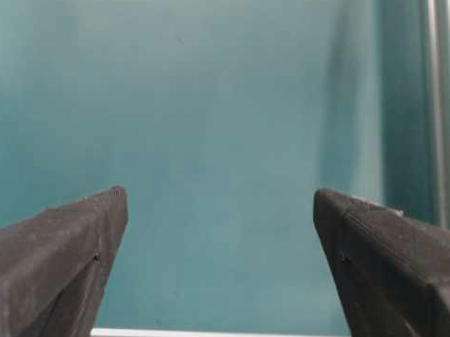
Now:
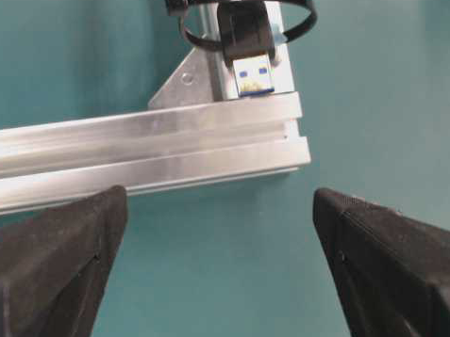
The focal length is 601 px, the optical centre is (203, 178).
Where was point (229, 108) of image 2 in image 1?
out of view
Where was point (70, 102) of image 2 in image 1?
[298, 304]
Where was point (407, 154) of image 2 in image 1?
out of view
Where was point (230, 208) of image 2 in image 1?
out of view
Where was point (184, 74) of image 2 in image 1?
hidden
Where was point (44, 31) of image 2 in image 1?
[283, 229]
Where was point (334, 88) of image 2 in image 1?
out of view
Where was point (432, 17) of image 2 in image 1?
out of view
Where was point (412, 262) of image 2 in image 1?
on the gripper
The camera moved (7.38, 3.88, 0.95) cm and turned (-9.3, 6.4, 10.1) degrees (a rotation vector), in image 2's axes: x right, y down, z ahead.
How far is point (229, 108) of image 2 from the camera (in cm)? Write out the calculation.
Same point in image 1: out of view, so can't triangulate
Estimated depth ≈ 23.6 cm
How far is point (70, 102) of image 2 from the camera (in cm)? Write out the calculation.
Same point in image 1: (298, 304)
Lens distortion: small
Corrected for the turn = (298, 304) rotated by (9.3, -6.4, -10.1) degrees = (241, 192)
Shift in x = 241 − 70 = 171 px
Pixels from centre = 241 − 203 = 38 px
Depth = (focal length × move right − pixels from centre × move ahead) / shift = (601 × 7.38 − 38 × 0.95) / 171 = (4435.38 − 36.1) / 171 = 4399.28 / 171 = 25.7 cm
